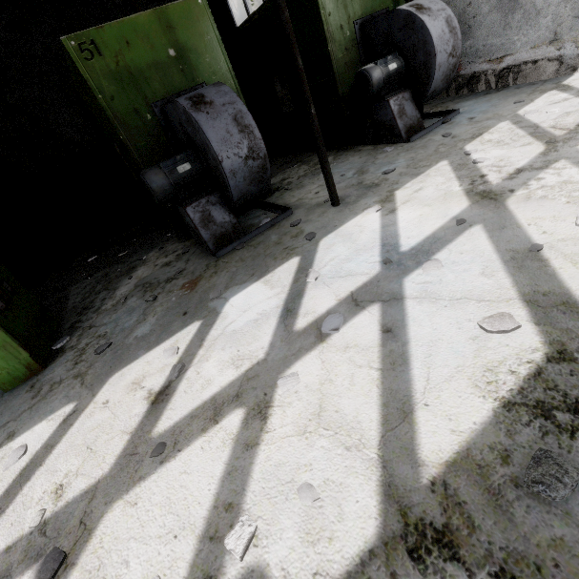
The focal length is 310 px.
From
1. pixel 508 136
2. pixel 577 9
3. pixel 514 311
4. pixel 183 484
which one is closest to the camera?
pixel 183 484

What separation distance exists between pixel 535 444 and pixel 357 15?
700 centimetres

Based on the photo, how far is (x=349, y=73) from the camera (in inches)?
228

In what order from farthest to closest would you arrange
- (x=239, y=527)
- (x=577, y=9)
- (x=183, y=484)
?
(x=577, y=9), (x=183, y=484), (x=239, y=527)

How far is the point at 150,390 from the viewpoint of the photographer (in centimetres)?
259

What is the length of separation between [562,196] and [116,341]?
15.3 feet

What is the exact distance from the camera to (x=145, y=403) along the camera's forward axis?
8.13 ft

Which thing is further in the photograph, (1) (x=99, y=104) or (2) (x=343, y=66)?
(2) (x=343, y=66)

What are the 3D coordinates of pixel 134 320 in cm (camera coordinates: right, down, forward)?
(-190, 37, 371)

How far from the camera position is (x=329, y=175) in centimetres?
404

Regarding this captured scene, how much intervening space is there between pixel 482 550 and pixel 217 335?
2.27 meters

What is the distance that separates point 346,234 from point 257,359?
1.88 m

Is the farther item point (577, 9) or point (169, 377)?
point (577, 9)

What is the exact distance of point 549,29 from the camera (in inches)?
204

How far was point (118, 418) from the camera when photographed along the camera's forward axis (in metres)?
2.45

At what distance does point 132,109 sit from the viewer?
4289 millimetres

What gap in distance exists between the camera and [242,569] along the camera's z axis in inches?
55.3

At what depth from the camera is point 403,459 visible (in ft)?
5.03

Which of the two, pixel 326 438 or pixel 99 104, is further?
pixel 99 104

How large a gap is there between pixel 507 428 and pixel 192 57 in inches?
222

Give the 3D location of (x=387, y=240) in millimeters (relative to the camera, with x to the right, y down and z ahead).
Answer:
(1009, -504, 3143)

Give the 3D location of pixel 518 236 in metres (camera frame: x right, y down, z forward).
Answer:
(1.88, -0.44, 2.52)

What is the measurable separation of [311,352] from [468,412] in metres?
1.05
